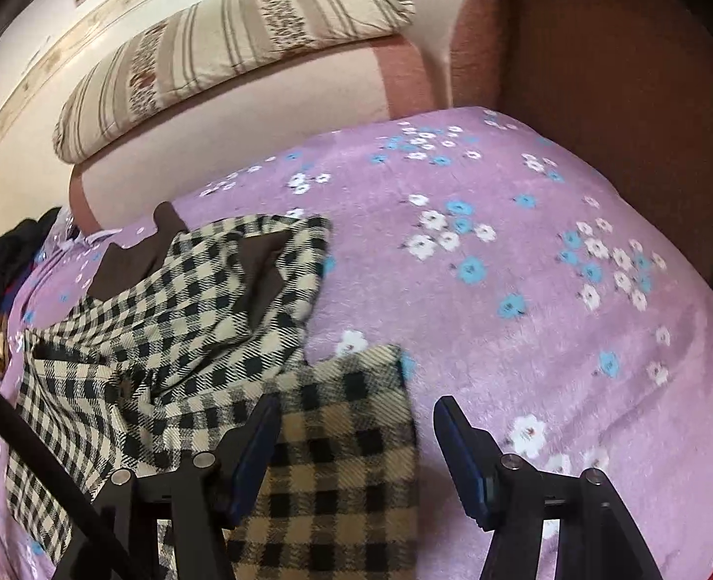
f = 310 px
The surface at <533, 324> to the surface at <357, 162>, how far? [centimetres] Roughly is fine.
They're about 29 cm apart.
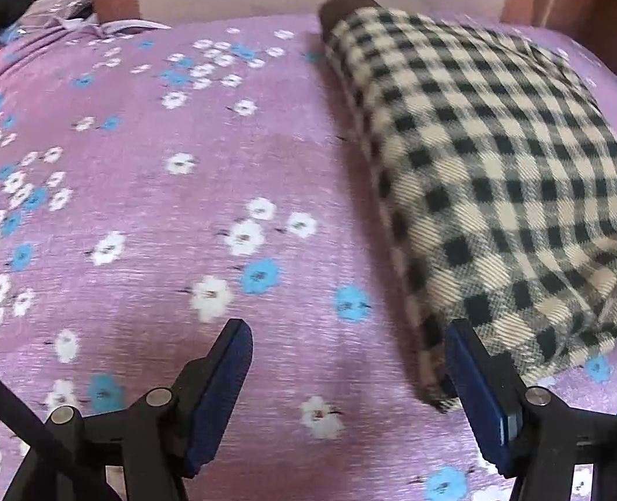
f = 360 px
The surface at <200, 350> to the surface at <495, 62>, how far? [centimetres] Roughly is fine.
They're about 28 cm apart.
